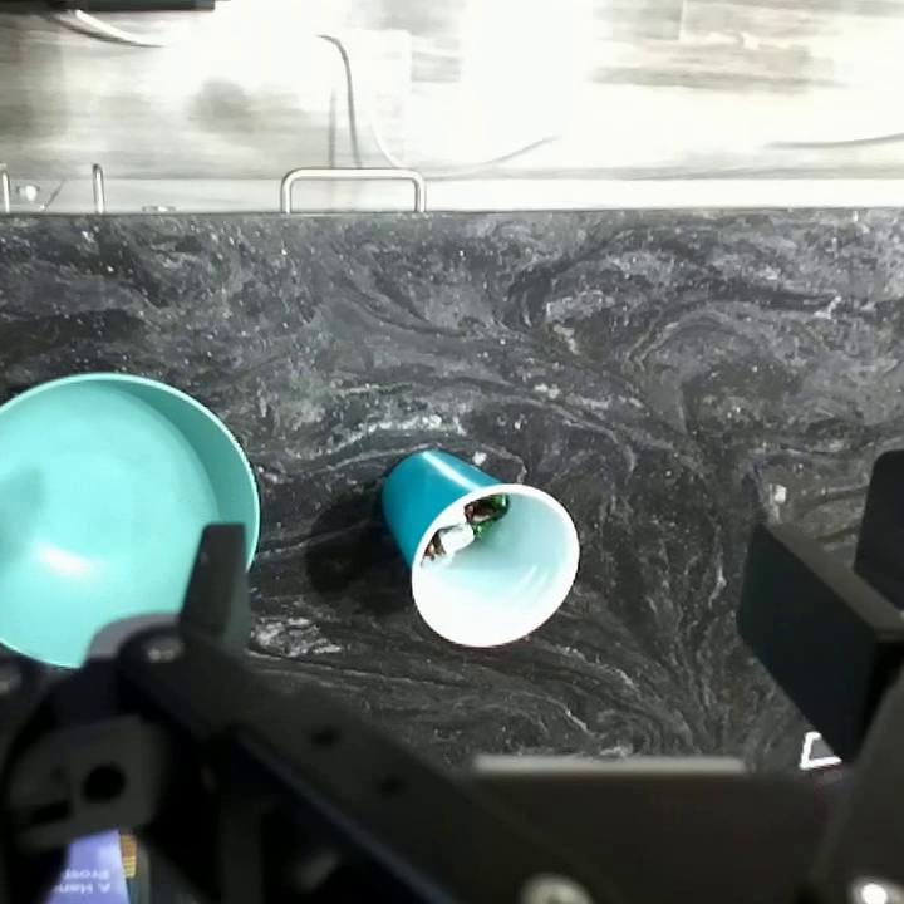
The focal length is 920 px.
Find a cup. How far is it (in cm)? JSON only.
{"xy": [487, 535], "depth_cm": 58.3}
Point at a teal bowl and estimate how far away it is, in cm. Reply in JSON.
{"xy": [96, 472], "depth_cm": 54.6}
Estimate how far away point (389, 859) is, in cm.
7.5
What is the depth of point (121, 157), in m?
1.194
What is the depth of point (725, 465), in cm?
66.9
